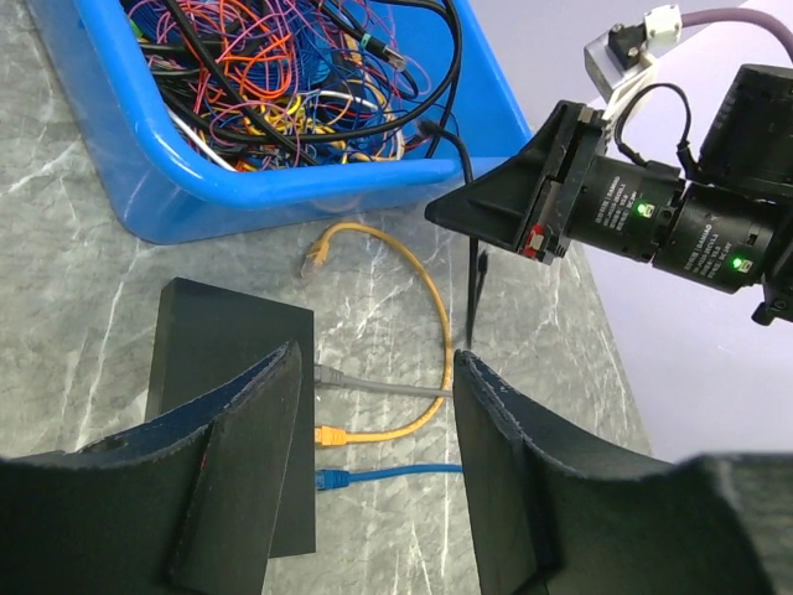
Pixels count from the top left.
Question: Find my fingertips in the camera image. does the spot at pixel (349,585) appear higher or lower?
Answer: Lower

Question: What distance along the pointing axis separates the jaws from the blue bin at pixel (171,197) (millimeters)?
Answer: Around 117 millimeters

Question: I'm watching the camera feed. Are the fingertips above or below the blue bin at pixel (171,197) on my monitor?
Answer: Below

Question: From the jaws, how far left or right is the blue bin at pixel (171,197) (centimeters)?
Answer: 11.1 centimeters to the left

